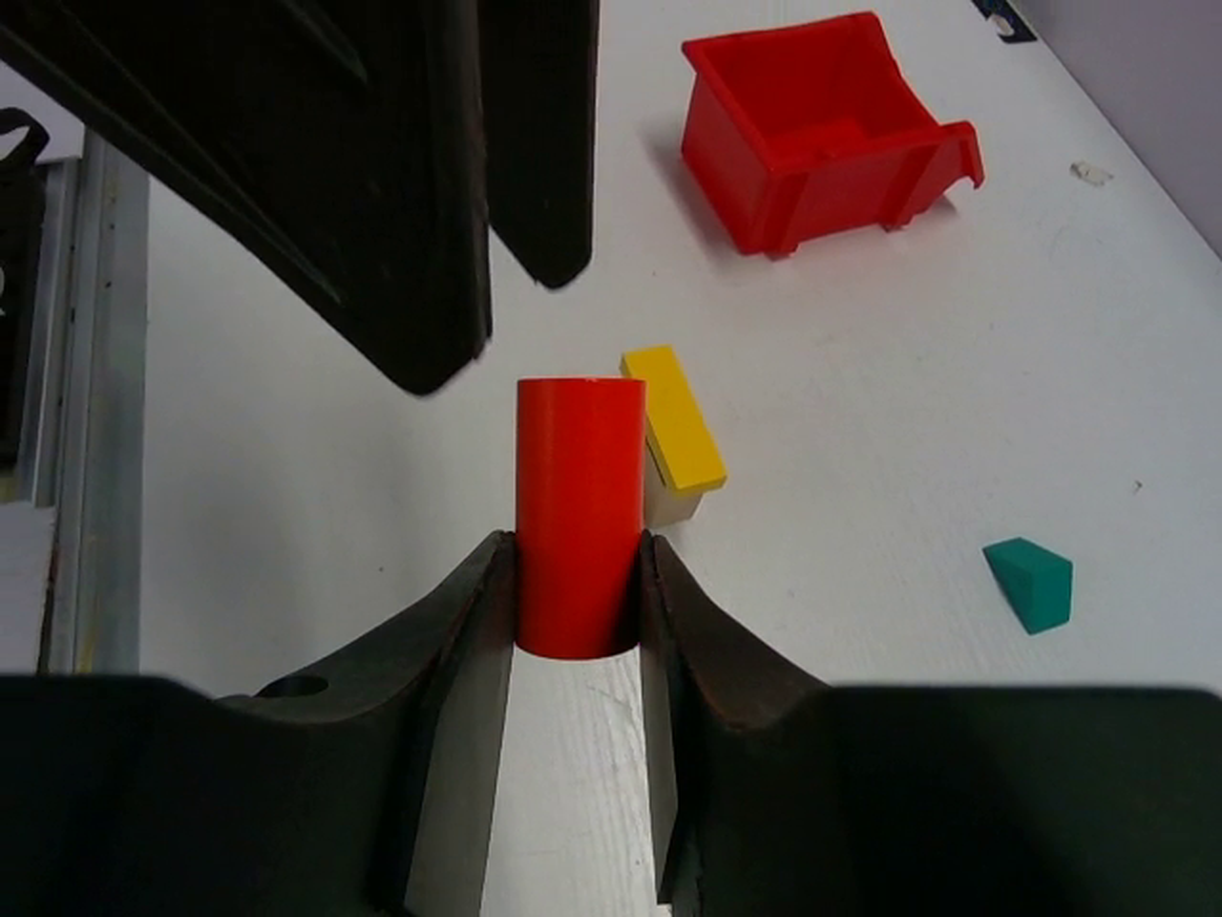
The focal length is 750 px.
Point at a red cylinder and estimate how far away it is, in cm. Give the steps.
Pixel: (579, 425)
Opposite edges: (577, 658), (581, 379)
Apparent span = √((581 - 577)² + (658 - 379)²) = 279 px
Physical span ≈ 4.9 cm
Distance = focal length × physical span / apparent span = 750 × 4.9 / 279 = 13.2 cm
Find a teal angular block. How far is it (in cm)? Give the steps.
Pixel: (1033, 574)
Opposite edges: (1018, 539), (1060, 623)
Apparent span = √((1060 - 1018)² + (623 - 539)²) = 94 px
Physical span ≈ 4.6 cm
Distance = focal length × physical span / apparent span = 750 × 4.6 / 94 = 36.7 cm
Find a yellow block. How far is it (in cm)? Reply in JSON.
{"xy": [680, 440], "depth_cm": 33.8}
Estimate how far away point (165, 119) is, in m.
0.084
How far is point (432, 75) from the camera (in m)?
0.081
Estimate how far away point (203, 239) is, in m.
0.446
